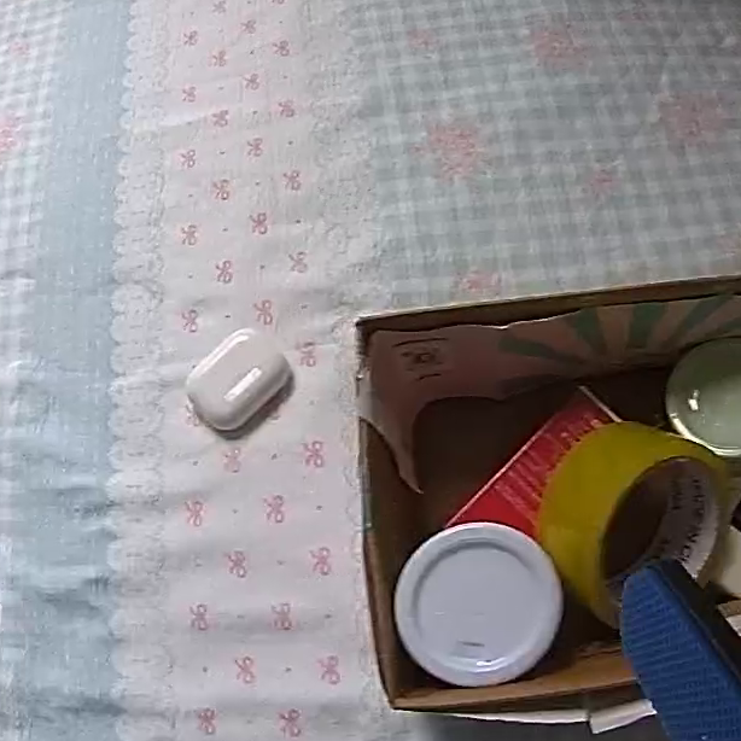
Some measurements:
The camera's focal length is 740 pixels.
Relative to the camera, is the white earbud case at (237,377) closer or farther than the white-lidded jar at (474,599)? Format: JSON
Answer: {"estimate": "farther"}
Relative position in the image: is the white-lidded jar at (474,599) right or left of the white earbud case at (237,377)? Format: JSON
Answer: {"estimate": "right"}
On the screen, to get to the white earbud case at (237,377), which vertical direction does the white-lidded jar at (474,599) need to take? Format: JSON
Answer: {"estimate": "up"}
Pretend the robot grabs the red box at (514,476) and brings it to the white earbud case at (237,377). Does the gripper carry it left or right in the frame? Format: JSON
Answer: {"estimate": "left"}
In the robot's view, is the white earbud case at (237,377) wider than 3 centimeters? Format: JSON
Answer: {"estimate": true}
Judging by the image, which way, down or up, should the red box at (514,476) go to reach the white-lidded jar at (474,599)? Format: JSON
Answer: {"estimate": "down"}
